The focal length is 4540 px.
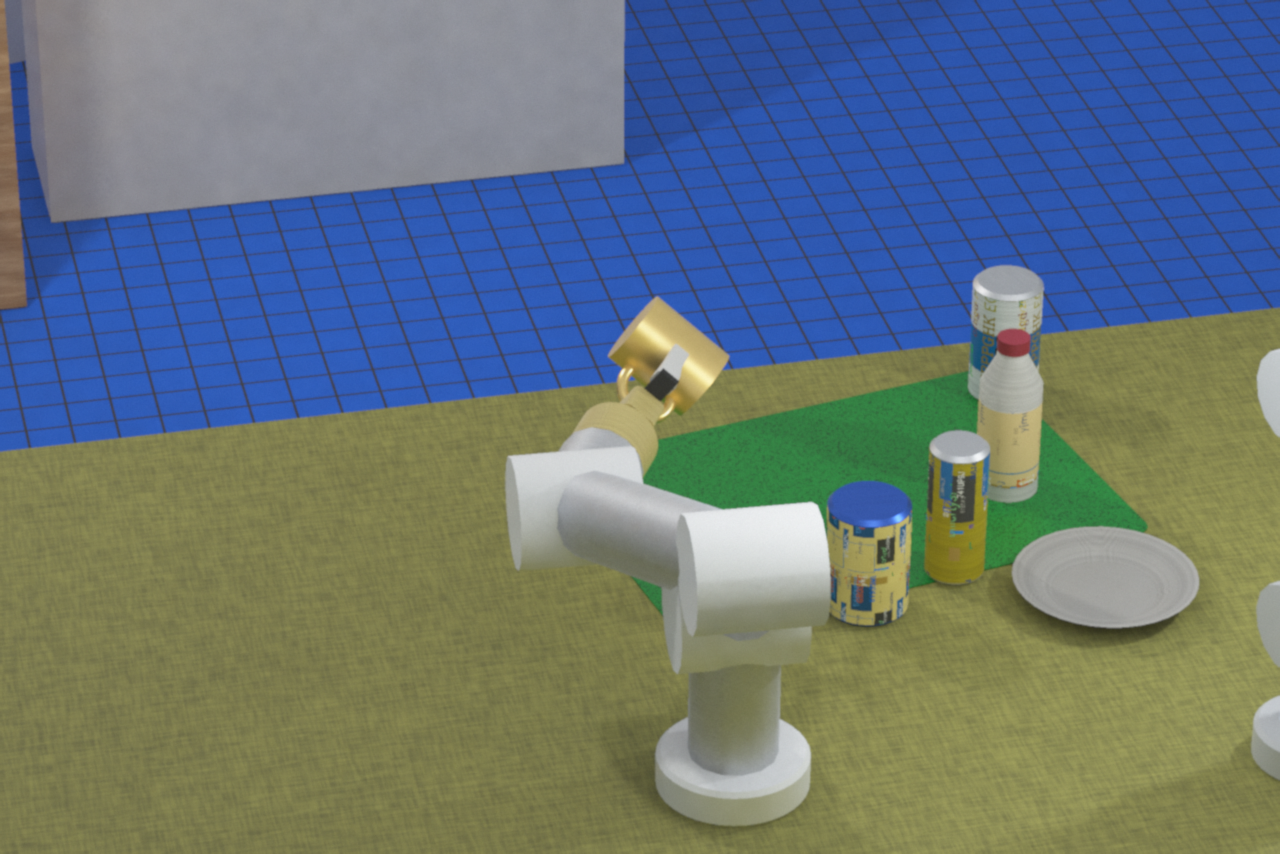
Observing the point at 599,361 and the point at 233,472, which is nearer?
the point at 233,472

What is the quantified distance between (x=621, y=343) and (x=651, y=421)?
12.8 cm

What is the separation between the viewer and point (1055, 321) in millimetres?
5712

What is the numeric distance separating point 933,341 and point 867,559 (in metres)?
1.753

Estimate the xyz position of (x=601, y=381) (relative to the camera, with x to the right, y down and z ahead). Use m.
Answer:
(-0.047, -0.056, 5.578)

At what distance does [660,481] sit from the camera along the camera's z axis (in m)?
4.186

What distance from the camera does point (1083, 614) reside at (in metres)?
3.989

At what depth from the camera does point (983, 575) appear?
13.298 feet

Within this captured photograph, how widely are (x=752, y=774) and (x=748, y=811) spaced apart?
3.3 cm

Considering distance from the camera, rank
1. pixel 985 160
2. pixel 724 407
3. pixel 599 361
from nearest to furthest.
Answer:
pixel 724 407 < pixel 599 361 < pixel 985 160

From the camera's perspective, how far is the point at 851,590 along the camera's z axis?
12.981 feet

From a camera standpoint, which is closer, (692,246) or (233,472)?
(233,472)

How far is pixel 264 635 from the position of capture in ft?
13.007

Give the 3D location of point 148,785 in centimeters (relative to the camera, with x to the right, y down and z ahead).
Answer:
(-40.8, 29.8, 377.0)

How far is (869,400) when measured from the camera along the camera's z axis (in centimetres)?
431.4

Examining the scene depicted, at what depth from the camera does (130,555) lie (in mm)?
4075

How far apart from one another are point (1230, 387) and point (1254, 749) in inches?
24.64

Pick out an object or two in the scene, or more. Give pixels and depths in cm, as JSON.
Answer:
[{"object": "plate", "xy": [1105, 577], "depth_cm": 404.1}]
